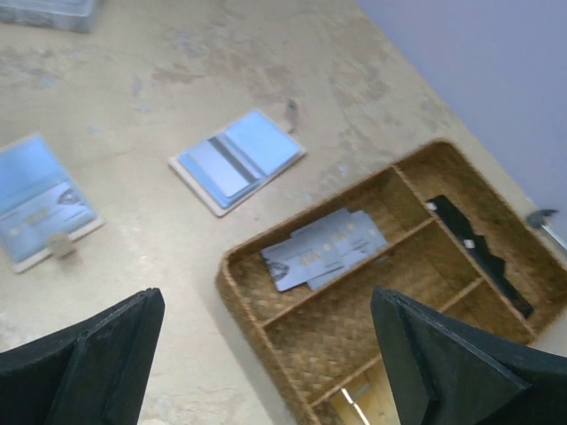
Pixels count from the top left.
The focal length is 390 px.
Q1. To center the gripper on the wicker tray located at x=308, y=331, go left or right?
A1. The wicker tray located at x=308, y=331? right.

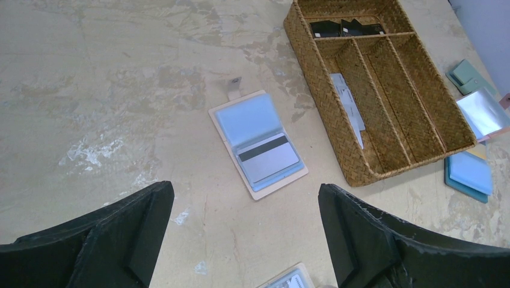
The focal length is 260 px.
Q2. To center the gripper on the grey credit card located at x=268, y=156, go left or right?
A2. The grey credit card located at x=268, y=156? right.

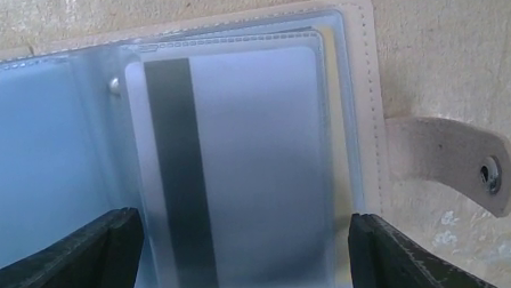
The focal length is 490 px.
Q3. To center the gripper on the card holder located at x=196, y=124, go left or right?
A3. The card holder located at x=196, y=124? left.

